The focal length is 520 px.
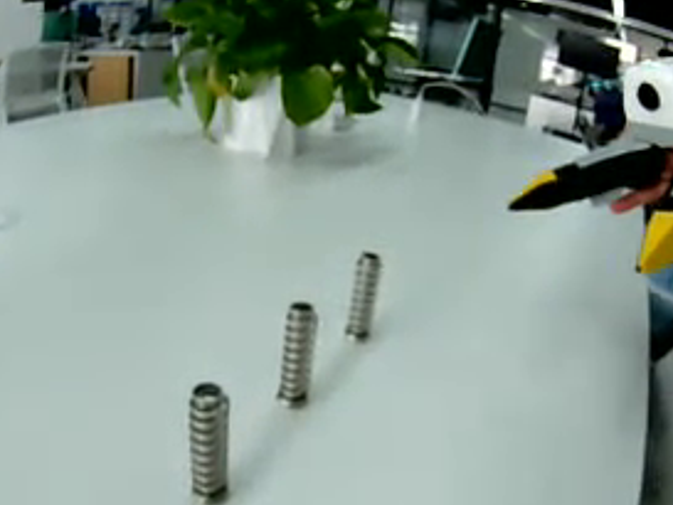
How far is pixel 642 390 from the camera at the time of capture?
0.328 metres

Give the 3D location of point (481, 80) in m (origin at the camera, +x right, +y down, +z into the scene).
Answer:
(0.590, -0.716, 1.995)

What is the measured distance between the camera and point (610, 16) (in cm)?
549.4

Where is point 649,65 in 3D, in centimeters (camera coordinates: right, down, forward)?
(23.3, -14.9, 32.3)

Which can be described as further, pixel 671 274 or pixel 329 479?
pixel 671 274

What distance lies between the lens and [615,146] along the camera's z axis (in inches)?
14.69

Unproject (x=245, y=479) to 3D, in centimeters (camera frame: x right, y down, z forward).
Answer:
(-4.1, 10.2, 21.7)

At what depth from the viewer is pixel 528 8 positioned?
5.928 metres

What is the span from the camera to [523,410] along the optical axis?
29.1 centimetres

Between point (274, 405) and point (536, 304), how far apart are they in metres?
0.265

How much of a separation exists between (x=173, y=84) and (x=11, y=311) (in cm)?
60.5

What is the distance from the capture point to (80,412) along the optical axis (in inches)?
9.37

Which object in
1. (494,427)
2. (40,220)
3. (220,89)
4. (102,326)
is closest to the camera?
(494,427)

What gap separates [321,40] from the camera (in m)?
0.675

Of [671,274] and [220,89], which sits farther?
[671,274]

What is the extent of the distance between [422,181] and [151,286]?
19.03 inches

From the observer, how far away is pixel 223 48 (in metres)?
0.687

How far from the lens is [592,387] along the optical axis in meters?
0.322

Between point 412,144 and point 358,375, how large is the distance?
2.602 ft

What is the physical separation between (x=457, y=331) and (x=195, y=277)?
0.200 metres

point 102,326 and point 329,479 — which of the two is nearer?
point 329,479

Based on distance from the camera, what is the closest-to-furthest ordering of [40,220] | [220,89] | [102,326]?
[102,326] → [40,220] → [220,89]

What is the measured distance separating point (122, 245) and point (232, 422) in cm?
24.4
